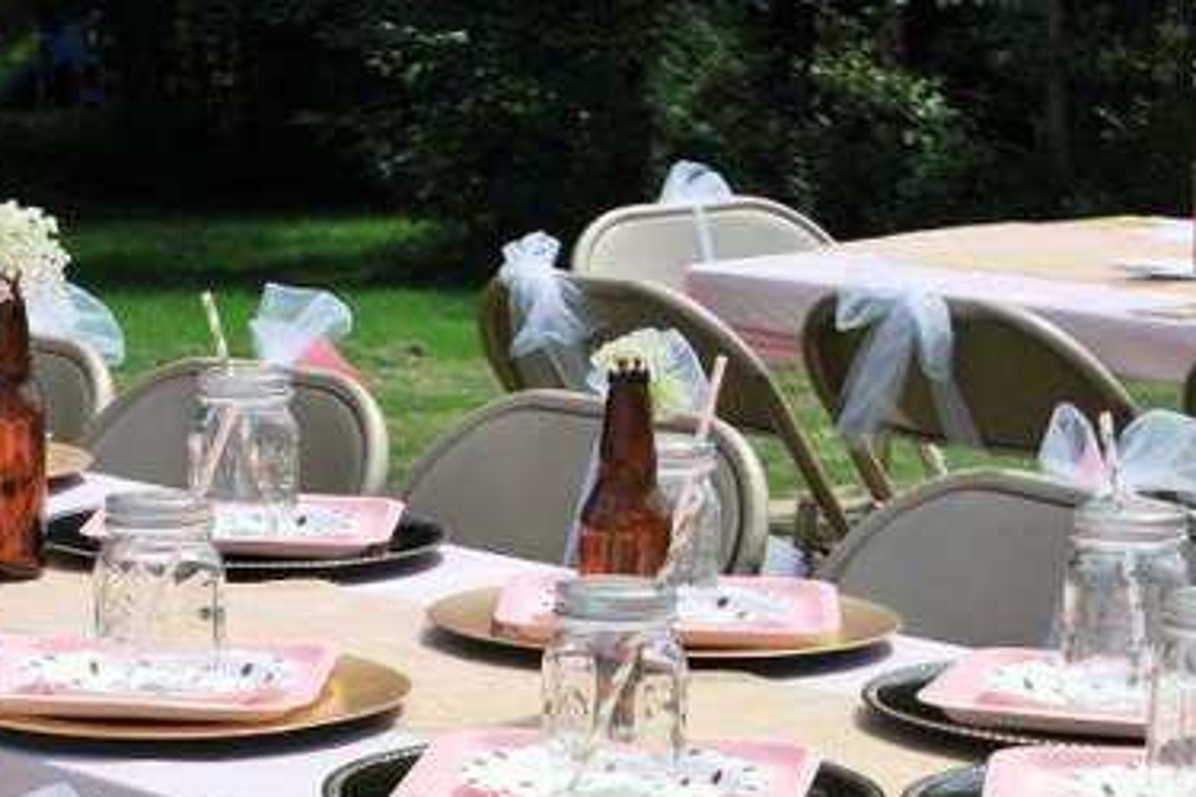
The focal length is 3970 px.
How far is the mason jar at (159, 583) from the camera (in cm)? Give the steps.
Edge pixels: (159, 488), (159, 656)
Physical size ~ 15.2 cm
Apparent size = 656 - 488 = 168 px
Distance from the camera = focal length * physical size / apparent size = 3970 * 15.2 / 168 = 359.2 cm
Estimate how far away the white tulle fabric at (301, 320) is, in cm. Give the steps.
Edge pixels: (249, 326), (354, 326)
Physical size ~ 13.3 cm
Apparent size = 354 - 249 = 105 px
Distance from the camera = focal length * physical size / apparent size = 3970 * 13.3 / 105 = 502.9 cm
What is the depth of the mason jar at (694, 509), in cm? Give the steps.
Edge pixels: (686, 432), (695, 590)
Physical size ~ 15.5 cm
Apparent size = sqrt((695 - 686)**2 + (590 - 432)**2) = 158 px
Distance from the camera = focal length * physical size / apparent size = 3970 * 15.5 / 158 = 389.5 cm
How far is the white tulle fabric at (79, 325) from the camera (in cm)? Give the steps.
Edge pixels: (26, 300), (125, 342)
Physical size ~ 16.2 cm
Apparent size = sqrt((125 - 26)**2 + (342 - 300)**2) = 108 px
Distance from the camera = focal length * physical size / apparent size = 3970 * 16.2 / 108 = 595.5 cm
